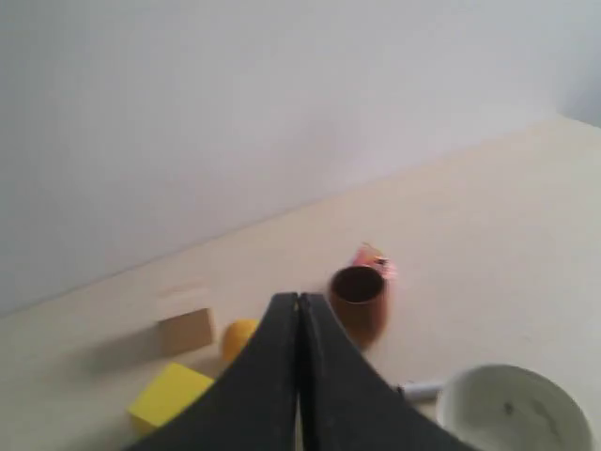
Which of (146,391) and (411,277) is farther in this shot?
(411,277)

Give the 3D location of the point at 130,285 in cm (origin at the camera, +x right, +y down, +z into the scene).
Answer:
(-23.9, 11.5, 66.2)

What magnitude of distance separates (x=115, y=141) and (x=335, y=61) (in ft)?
1.079

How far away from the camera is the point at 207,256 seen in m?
0.703

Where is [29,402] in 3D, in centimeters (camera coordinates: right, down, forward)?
(-29.6, 21.8, 51.3)

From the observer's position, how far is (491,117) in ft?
2.993

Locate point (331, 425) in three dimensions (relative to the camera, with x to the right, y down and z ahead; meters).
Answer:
(0.004, 0.030, 0.064)

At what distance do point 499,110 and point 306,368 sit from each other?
36.80 inches

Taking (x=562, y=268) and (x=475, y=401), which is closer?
(x=475, y=401)

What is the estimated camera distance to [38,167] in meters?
0.566

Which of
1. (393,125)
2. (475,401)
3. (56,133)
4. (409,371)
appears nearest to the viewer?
(475,401)

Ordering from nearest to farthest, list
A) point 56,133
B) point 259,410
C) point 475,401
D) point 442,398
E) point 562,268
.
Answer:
point 259,410
point 442,398
point 475,401
point 56,133
point 562,268

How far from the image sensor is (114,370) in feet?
1.769

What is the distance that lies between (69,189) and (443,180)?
599mm

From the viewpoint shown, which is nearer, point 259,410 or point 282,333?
point 259,410

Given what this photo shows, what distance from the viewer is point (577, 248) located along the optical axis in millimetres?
646

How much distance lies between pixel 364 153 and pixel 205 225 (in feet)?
0.986

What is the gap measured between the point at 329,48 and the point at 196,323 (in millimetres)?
417

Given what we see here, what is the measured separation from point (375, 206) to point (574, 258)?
292mm

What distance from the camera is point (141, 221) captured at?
66.9 cm

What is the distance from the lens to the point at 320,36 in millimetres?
649

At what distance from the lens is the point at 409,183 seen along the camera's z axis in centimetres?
82.7

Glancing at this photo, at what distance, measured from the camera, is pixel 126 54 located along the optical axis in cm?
54.5
